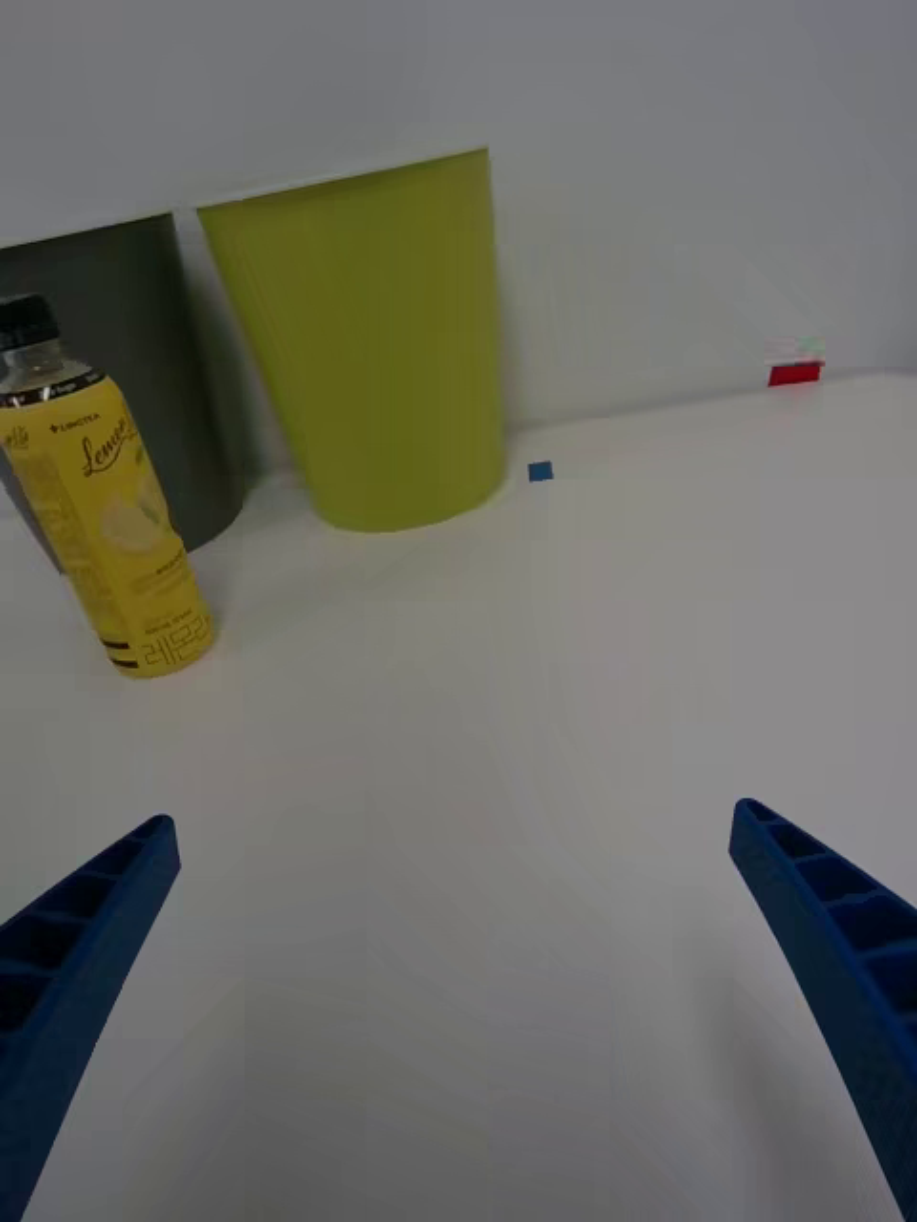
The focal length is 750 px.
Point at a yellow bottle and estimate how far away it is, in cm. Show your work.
Location: (75, 447)
Opposite edges: (34, 509), (148, 460)
Size in pixels = √((148 − 34)² + (509 − 460)²) = 124 px
Real size ≈ 6.1 cm
Distance from the camera = focal length × real size ÷ size in pixels = 750 × 6.1 ÷ 124 = 36.9 cm
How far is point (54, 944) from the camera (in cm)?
11.6
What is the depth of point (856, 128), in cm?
55.2
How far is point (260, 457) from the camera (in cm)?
70.2
